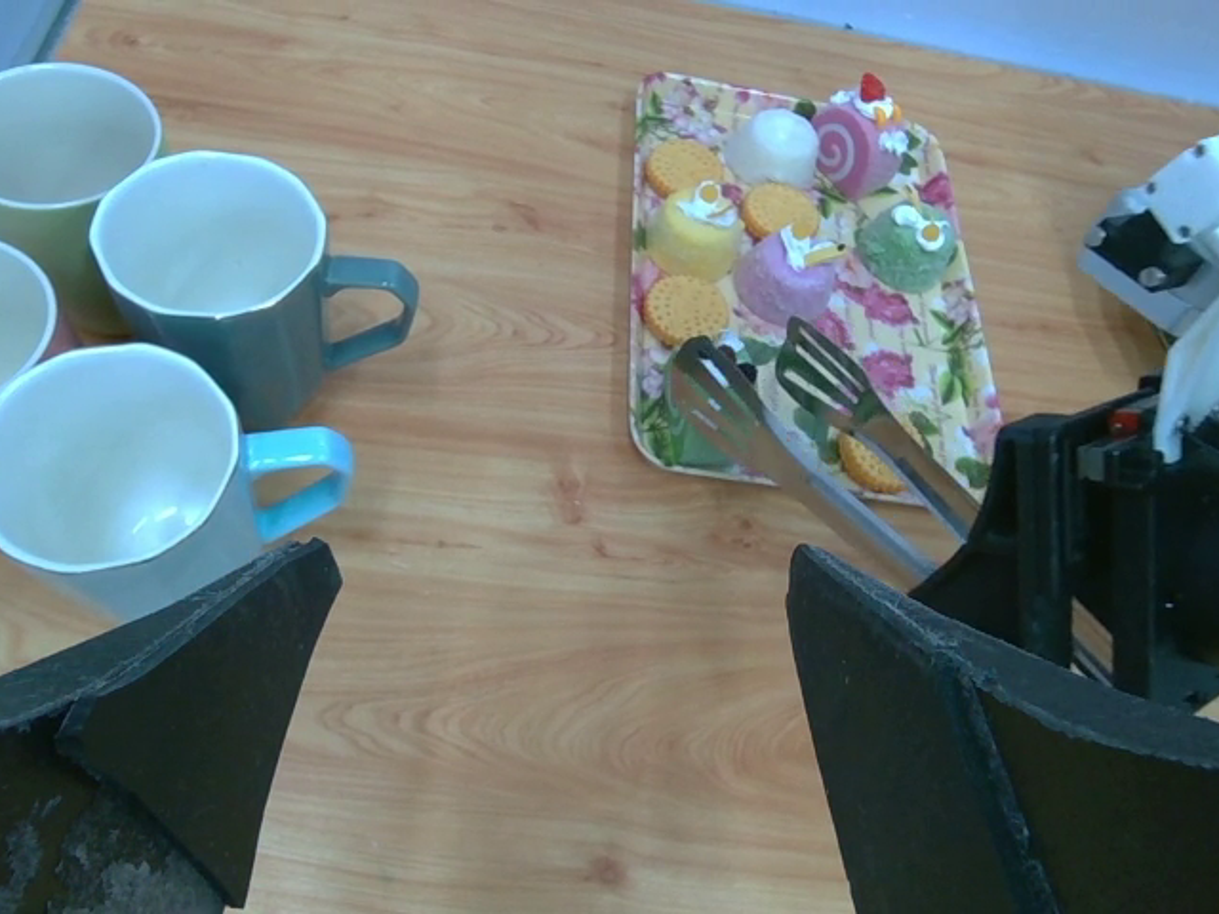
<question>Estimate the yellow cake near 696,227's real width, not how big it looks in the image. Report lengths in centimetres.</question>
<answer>5.3 centimetres.</answer>
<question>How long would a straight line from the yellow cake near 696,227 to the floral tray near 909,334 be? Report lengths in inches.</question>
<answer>5.8 inches.</answer>
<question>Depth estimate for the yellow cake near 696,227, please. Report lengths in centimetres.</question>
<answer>46.2 centimetres.</answer>
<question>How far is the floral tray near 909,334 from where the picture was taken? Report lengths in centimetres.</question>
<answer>49.1 centimetres.</answer>
